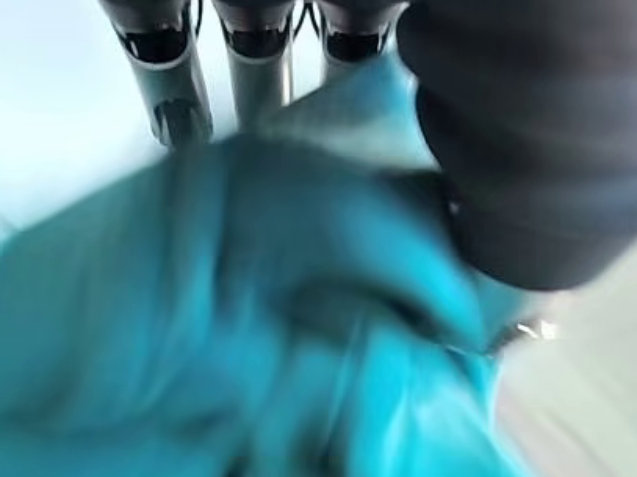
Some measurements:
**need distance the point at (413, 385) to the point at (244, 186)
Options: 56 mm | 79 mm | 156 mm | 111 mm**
56 mm

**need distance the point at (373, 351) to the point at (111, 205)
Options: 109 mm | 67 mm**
67 mm

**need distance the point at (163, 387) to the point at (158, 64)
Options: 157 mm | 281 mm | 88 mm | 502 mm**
88 mm

